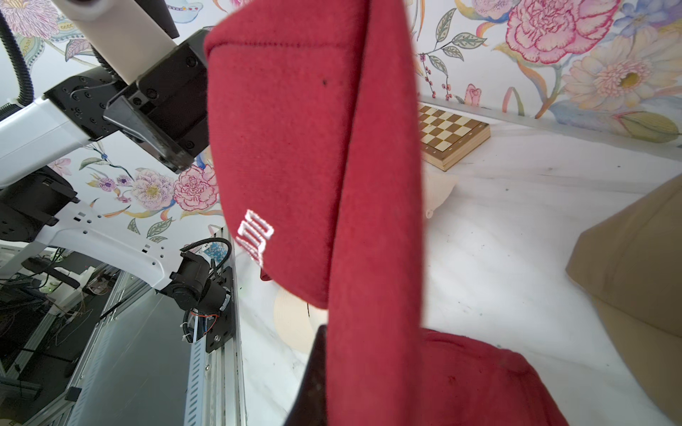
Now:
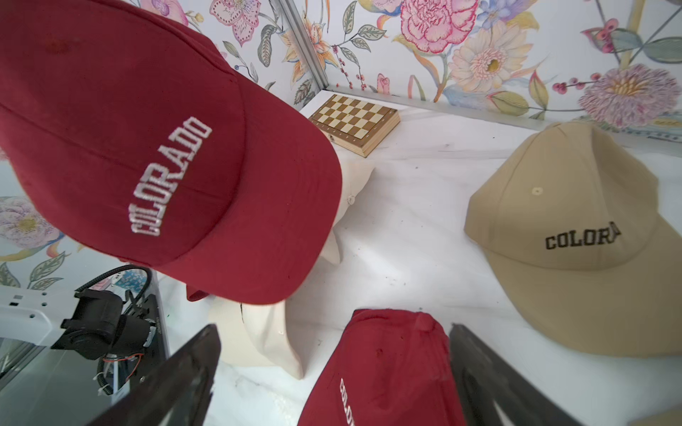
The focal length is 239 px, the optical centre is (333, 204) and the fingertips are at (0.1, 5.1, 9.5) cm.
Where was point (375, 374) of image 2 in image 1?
[445, 401]
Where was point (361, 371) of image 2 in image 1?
[427, 394]
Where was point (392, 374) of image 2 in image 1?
[467, 407]
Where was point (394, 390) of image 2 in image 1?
[469, 424]
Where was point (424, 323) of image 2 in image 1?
[513, 364]
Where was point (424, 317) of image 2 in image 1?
[514, 356]
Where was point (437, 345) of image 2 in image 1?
[531, 391]
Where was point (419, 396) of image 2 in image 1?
out of view
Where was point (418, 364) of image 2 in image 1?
[504, 406]
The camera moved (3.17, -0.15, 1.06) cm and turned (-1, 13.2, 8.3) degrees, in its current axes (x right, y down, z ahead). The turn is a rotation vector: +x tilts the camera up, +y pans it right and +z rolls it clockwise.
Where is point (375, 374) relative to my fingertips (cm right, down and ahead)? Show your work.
Match in image 1: (445, 401)
Lens distortion: small
Corrected for the turn = (445, 401) rotated by (1, -13.2, -8.3) degrees = (406, 365)
Parallax in x = 406 − 375 = 31 px
Pixels from centre = 406 − 333 = 73 px
Depth = (focal length × move right − pixels from centre × move ahead) / parallax = (239 × 3.17 − 73 × 1.06) / 31 = (757.63 − 77.38) / 31 = 680.25 / 31 = 21.9 cm
Right of the camera ≈ 3.9 cm
Down from the camera ≈ 14.6 cm
From the fingertips = (right, down, depth) − fingertips = (3.9, 14.6, 21.9) − (0.1, 5.1, 9.5) = (3.8, 9.5, 12.4) cm
Between the fingers? no
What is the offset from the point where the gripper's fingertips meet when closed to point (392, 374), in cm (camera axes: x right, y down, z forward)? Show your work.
Match in image 1: (467, 407)
Lens distortion: small
Corrected for the turn = (467, 407) rotated by (1, -13.2, -8.3) degrees = (424, 365)
Parallax in x = 424 − 392 = 32 px
Pixels from centre = 424 − 333 = 91 px
Depth = (focal length × move right − pixels from centre × move ahead) / parallax = (239 × 3.17 − 91 × 1.06) / 32 = (757.63 − 96.46) / 32 = 661.17 / 32 = 20.7 cm
Right of the camera ≈ 5.2 cm
Down from the camera ≈ 13.8 cm
From the fingertips = (right, down, depth) − fingertips = (5.2, 13.8, 20.7) − (0.1, 5.1, 9.5) = (5.1, 8.7, 11.2) cm
Between the fingers? no
